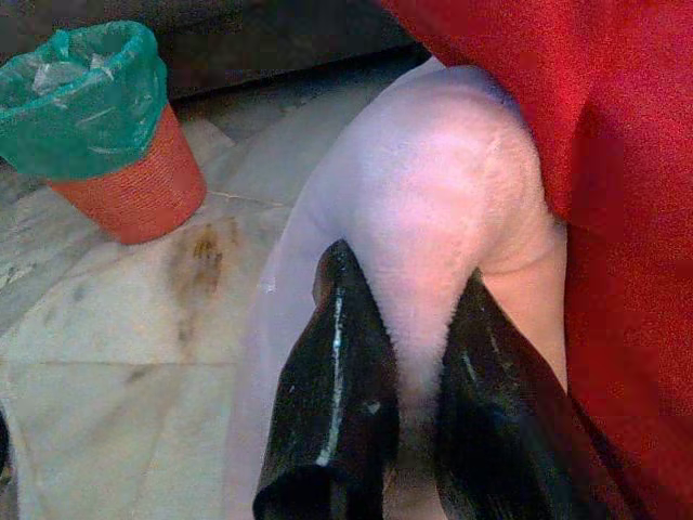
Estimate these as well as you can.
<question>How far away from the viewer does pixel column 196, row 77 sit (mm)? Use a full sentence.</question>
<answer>From the lens, pixel column 196, row 77 is about 893 millimeters away.</answer>
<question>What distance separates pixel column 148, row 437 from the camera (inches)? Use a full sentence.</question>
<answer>In camera coordinates, pixel column 148, row 437 has a depth of 20.6 inches.</answer>
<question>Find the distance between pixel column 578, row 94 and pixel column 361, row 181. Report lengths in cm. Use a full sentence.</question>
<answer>The distance from pixel column 578, row 94 to pixel column 361, row 181 is 4.1 centimeters.</answer>
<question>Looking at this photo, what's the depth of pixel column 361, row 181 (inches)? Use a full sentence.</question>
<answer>The distance from the camera to pixel column 361, row 181 is 3.1 inches.</answer>
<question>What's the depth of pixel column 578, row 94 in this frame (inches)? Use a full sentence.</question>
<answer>Pixel column 578, row 94 appears at a camera distance of 3.0 inches.</answer>
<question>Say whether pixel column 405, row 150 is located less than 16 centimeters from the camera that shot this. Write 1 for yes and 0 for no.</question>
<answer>1</answer>
